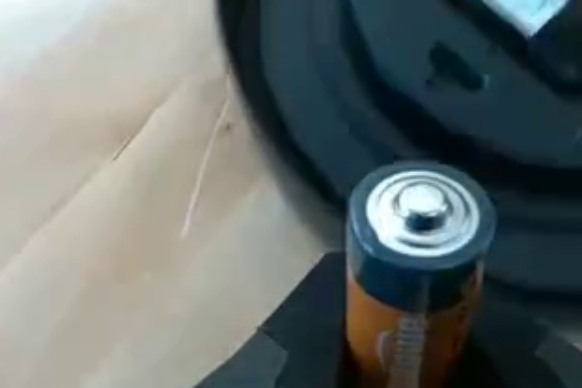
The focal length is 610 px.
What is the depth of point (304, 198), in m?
0.189
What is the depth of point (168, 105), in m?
0.203
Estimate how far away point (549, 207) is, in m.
0.167
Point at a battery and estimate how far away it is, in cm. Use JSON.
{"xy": [420, 209], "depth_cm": 6.2}
